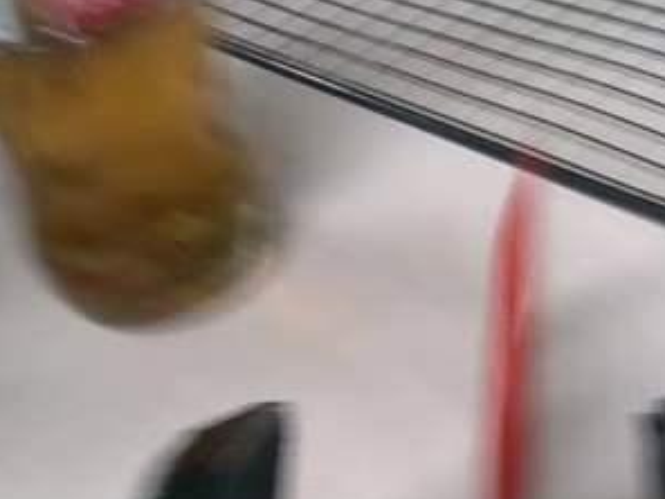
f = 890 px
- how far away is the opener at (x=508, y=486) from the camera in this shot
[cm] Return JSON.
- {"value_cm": 17.2}
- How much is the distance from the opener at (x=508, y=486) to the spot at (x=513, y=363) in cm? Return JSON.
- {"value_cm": 3.3}
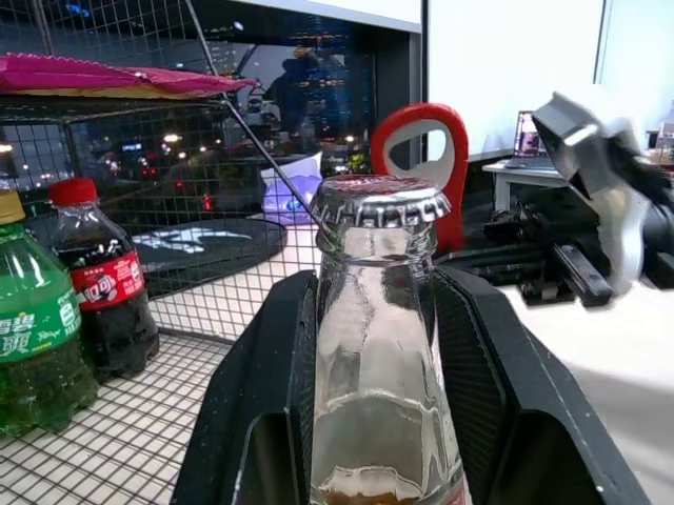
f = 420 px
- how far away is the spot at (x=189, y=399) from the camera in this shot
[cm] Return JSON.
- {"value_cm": 32.3}
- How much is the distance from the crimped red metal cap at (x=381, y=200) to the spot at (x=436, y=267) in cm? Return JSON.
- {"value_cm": 2.6}
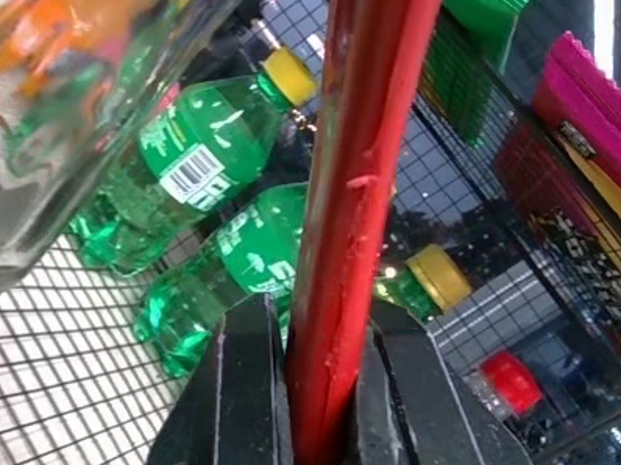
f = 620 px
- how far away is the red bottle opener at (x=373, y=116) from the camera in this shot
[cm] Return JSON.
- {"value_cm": 5.9}
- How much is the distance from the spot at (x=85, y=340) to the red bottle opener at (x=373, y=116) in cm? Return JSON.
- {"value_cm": 27.5}
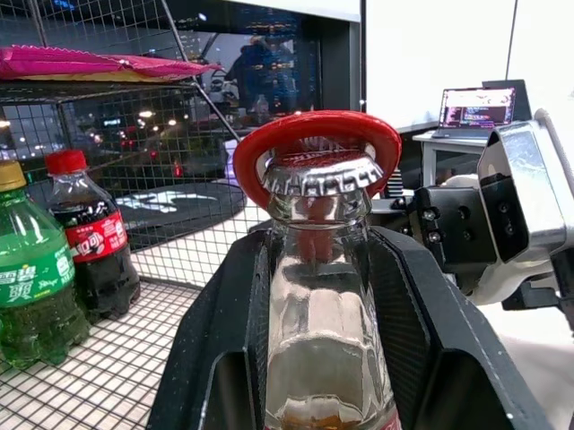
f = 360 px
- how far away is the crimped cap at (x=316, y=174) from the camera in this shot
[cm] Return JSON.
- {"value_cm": 7.7}
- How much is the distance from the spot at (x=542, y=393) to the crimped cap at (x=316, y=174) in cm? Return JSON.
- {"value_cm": 25.3}
